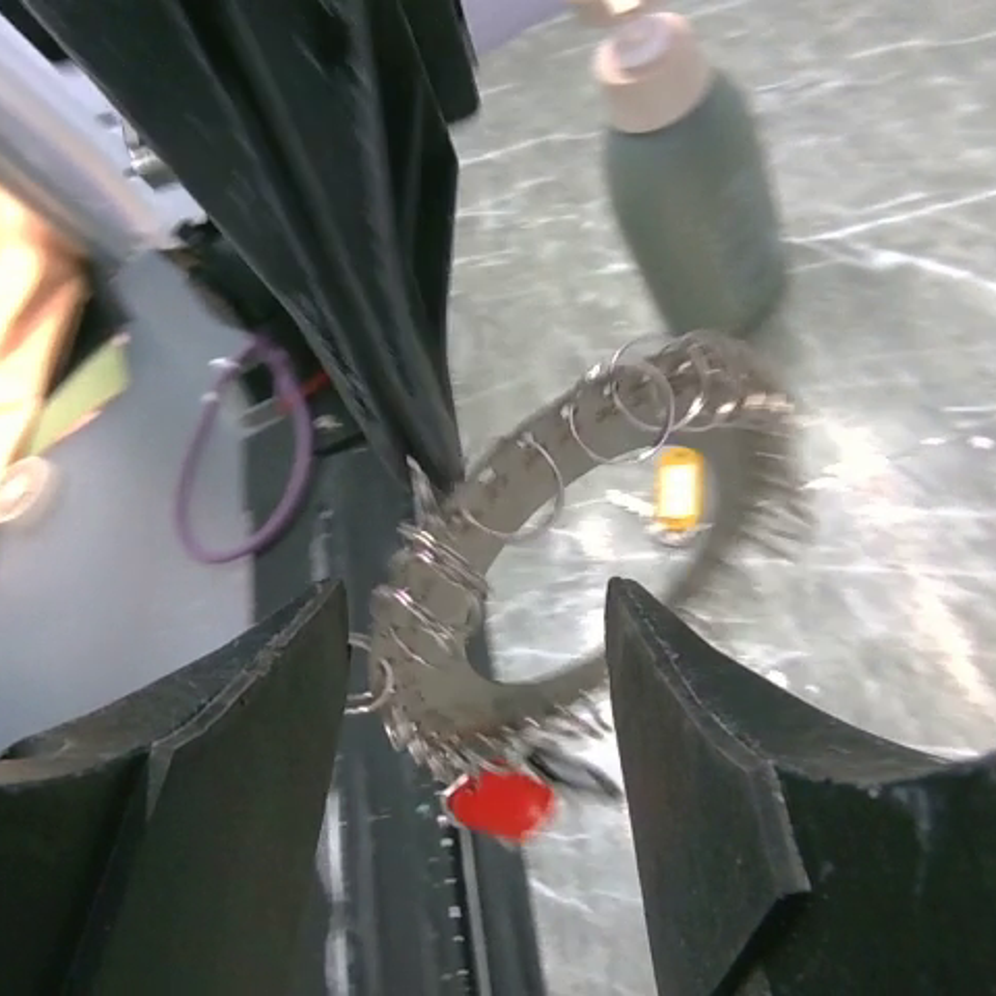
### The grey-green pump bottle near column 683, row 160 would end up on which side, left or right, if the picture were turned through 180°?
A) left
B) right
A)

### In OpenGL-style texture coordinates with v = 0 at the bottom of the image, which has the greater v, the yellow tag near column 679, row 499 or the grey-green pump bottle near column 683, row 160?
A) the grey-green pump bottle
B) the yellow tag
A)

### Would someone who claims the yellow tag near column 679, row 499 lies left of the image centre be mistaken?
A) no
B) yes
B)

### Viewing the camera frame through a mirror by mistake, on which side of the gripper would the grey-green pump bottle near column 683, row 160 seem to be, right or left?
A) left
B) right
A)

